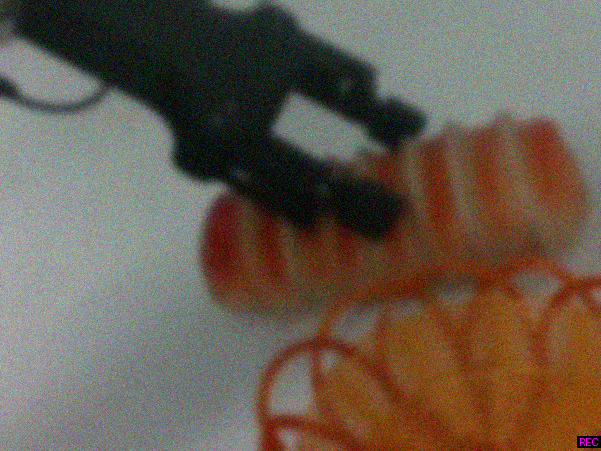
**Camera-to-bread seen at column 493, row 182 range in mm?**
370

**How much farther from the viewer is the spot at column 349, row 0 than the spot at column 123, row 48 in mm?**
243

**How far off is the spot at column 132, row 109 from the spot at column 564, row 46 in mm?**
234

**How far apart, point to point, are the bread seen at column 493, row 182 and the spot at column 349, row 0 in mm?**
225

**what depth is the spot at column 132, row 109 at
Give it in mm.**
563

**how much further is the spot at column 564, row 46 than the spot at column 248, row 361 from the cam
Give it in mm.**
66

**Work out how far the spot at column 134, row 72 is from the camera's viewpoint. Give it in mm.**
323

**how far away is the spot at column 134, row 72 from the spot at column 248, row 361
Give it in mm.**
128

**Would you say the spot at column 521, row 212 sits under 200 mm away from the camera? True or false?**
false

